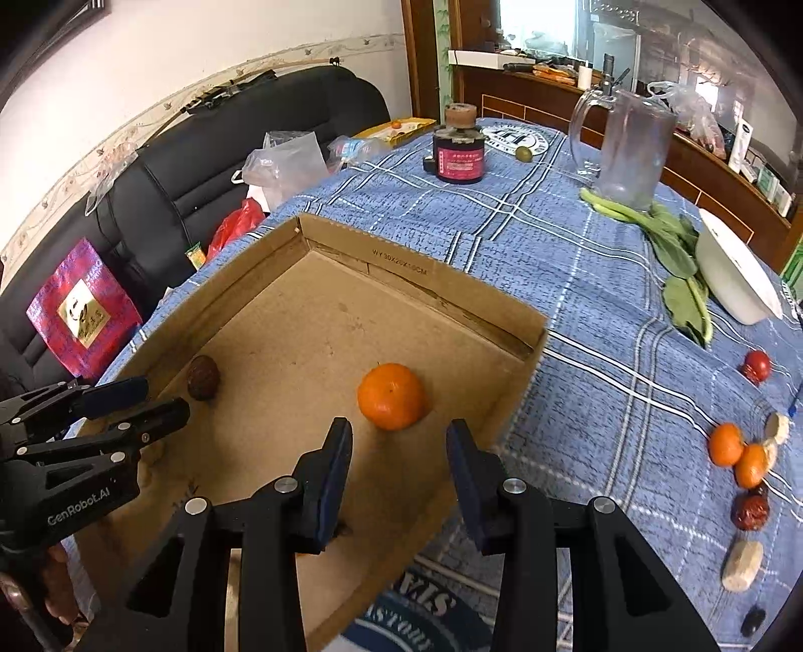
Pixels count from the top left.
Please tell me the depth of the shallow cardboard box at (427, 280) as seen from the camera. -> 0.185 m.
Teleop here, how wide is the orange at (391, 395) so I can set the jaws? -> 0.033 m.
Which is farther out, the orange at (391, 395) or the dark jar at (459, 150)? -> The dark jar.
